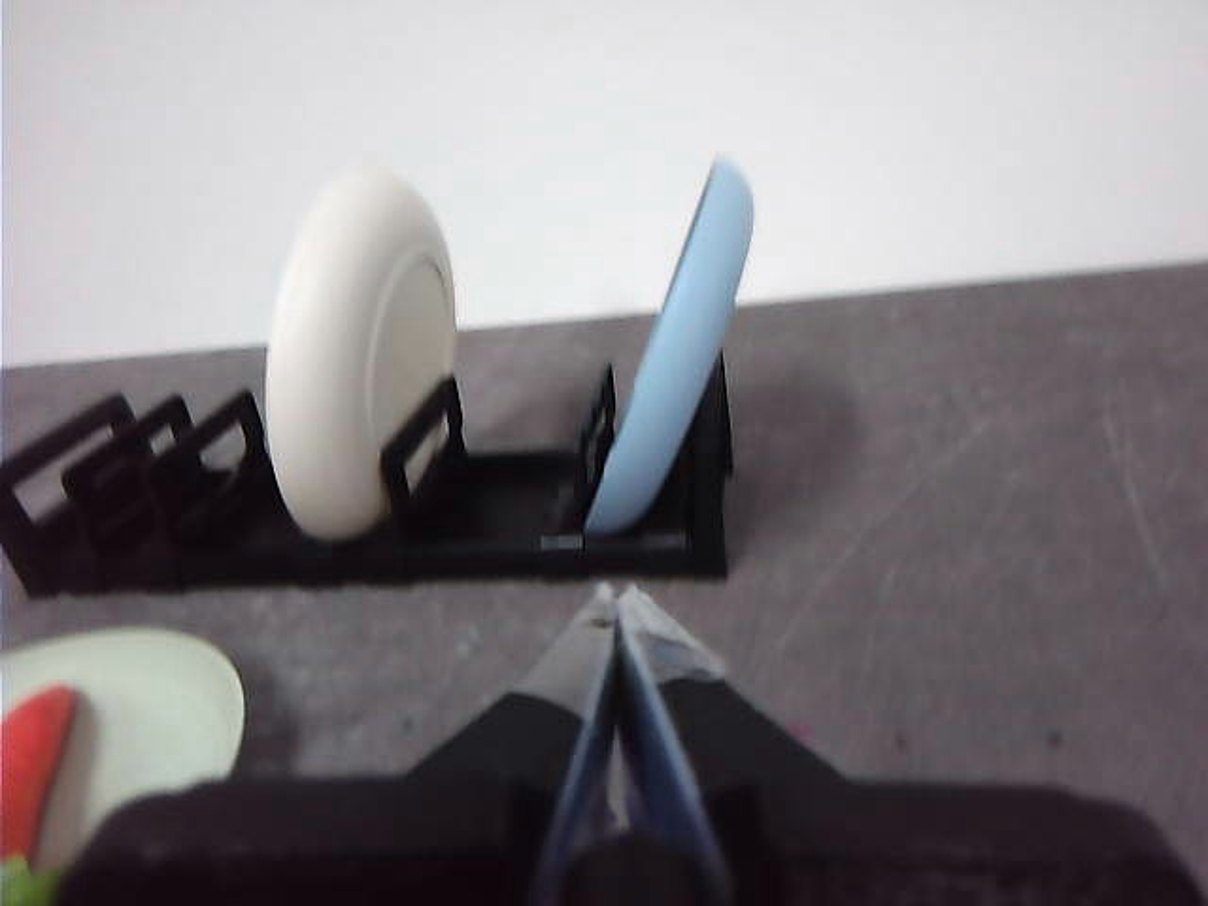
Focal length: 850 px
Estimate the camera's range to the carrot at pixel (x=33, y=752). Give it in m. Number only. 0.345
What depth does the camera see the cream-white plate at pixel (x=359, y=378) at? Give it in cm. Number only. 38.8
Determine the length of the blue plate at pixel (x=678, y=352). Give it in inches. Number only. 6.7
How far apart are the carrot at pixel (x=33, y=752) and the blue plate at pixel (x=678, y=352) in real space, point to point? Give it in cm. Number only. 30.7
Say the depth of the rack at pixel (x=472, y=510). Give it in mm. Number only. 506
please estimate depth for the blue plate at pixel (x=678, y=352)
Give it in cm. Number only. 33.9
